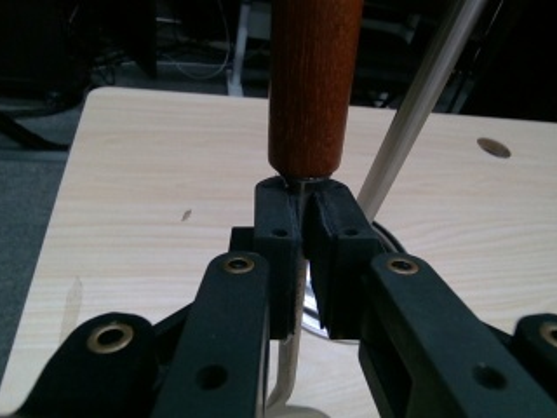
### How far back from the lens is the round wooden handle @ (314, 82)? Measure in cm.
Around 9 centimetres

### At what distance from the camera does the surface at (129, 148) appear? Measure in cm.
Around 39 centimetres

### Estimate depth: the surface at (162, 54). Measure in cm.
Around 198 centimetres

